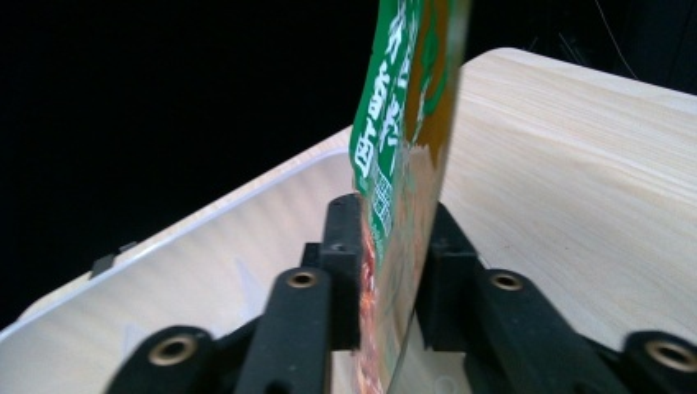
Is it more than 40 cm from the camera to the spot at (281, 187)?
No.
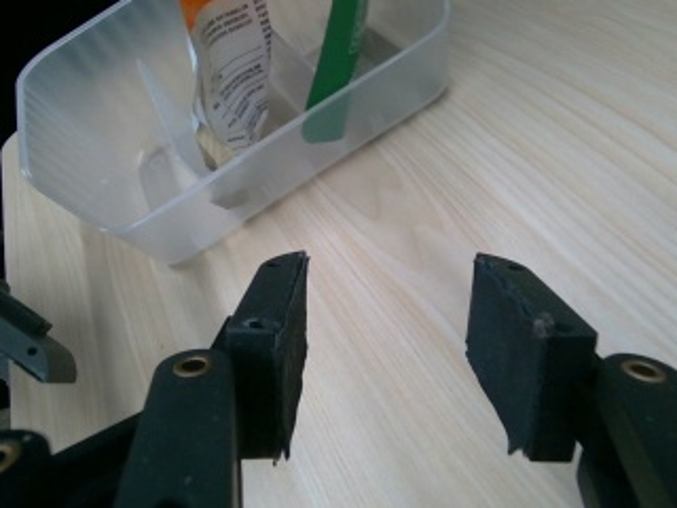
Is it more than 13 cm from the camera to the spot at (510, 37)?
Yes.
